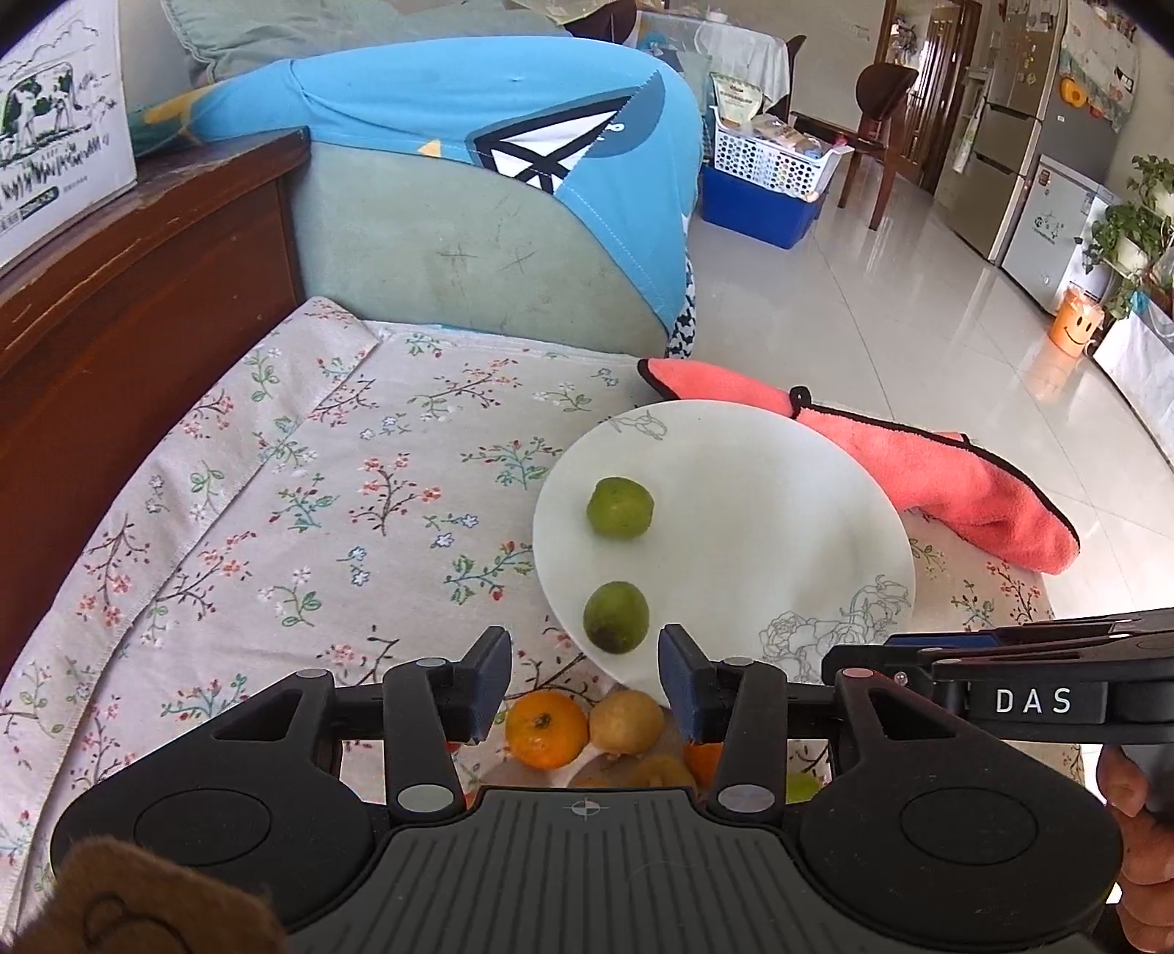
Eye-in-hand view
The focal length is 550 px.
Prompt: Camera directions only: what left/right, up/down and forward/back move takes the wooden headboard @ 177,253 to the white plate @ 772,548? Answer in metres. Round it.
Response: Right: 0.35 metres, then down: 0.18 metres, then forward: 0.04 metres

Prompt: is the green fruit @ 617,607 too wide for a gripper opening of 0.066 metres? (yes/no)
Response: No

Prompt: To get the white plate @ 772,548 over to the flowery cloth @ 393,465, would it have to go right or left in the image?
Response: Left

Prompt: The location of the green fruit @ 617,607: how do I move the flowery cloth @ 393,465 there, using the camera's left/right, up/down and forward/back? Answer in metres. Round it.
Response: Right: 0.13 metres, then down: 0.07 metres, then back: 0.08 metres

